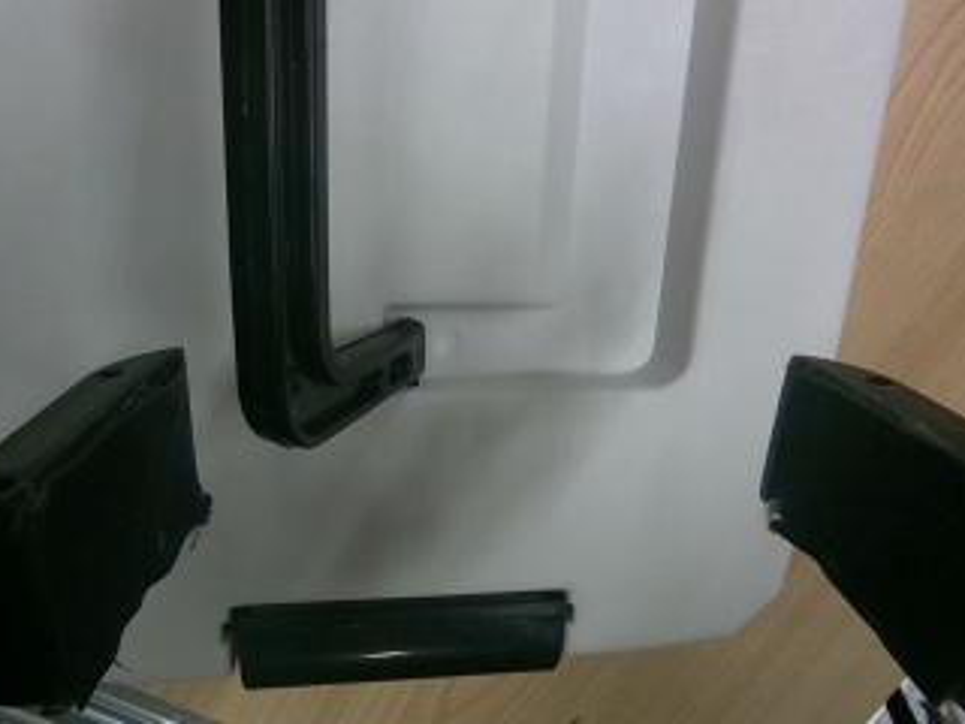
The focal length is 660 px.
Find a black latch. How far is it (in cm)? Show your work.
Position in the image: (399, 641)
Edge pixels: (234, 648), (565, 631)
Size in pixels = √((565 - 234)² + (648 - 631)²) = 331 px
Actual size ≈ 6.7 cm
Distance = focal length × actual size / size in pixels = 660 × 6.7 / 331 = 13.4 cm
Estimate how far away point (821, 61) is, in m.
0.115
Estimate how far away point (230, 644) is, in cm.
13.2
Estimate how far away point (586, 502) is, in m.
0.132
